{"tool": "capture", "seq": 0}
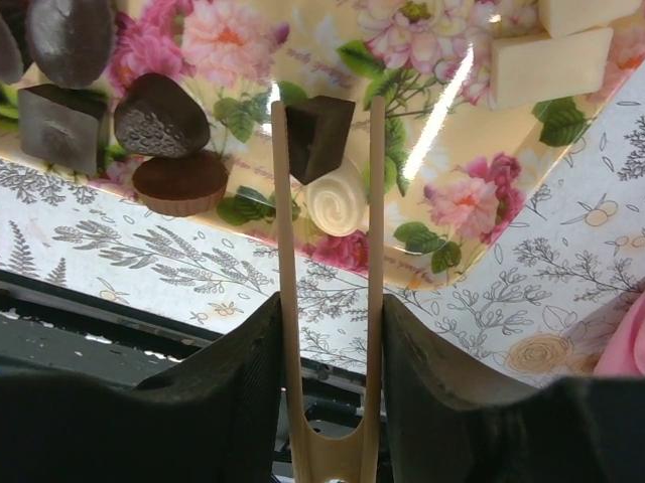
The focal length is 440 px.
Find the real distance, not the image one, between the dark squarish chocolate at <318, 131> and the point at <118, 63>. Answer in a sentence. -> The real-world distance between the dark squarish chocolate at <318, 131> and the point at <118, 63> is approximately 0.080 metres.
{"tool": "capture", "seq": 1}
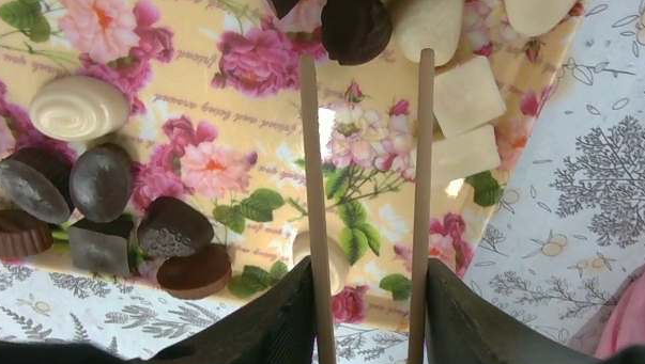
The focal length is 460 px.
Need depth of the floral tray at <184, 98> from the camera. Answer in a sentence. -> From the lens, the floral tray at <184, 98> is about 0.207 metres away.
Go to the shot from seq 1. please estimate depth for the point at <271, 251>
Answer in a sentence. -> Looking through the camera, the point at <271, 251> is about 0.247 metres away.
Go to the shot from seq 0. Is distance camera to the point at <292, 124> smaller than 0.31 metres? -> yes
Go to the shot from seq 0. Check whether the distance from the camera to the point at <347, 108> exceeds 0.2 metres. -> no
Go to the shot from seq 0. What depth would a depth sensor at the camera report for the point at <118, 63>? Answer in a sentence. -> In camera coordinates, the point at <118, 63> has a depth of 0.161 metres.
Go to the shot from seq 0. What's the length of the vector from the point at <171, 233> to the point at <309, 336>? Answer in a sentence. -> The straight-line distance between the point at <171, 233> and the point at <309, 336> is 0.100 metres.
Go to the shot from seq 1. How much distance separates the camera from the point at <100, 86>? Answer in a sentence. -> Seen from the camera, the point at <100, 86> lies at a depth of 0.203 metres.
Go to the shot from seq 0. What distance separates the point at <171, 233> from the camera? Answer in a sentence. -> From the lens, the point at <171, 233> is about 0.215 metres away.
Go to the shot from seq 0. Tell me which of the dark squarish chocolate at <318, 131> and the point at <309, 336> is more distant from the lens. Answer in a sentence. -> Out of the dark squarish chocolate at <318, 131> and the point at <309, 336>, the one further from the camera is the point at <309, 336>.
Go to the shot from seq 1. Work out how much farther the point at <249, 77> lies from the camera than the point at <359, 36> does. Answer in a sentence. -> From the camera, the point at <249, 77> is more distant than the point at <359, 36> by 0.031 metres.
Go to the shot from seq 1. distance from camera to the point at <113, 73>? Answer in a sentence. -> From the look of it, the point at <113, 73> is 0.205 metres from the camera.
